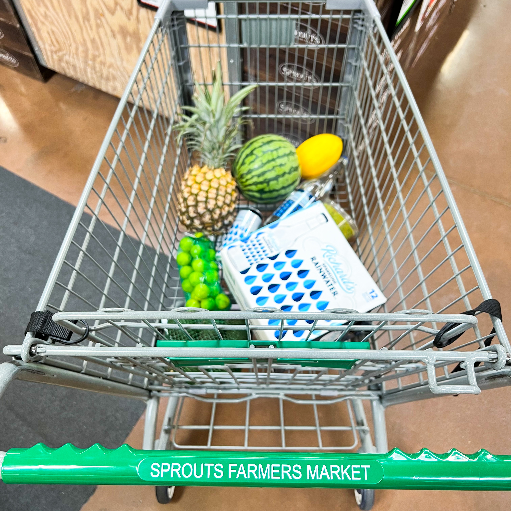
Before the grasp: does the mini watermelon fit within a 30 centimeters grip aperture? Yes.
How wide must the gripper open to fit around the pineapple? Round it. 11 centimeters.
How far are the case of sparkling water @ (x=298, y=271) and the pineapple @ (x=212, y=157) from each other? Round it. 31 centimeters.
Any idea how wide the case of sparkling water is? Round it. 24 centimeters.
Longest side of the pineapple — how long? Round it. 33 centimeters.
